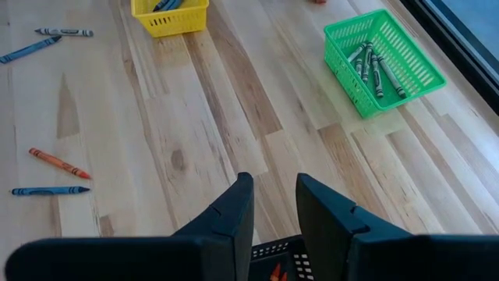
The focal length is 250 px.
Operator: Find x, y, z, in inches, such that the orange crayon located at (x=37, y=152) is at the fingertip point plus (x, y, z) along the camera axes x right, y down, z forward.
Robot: [-11.8, -0.1, 8.9]
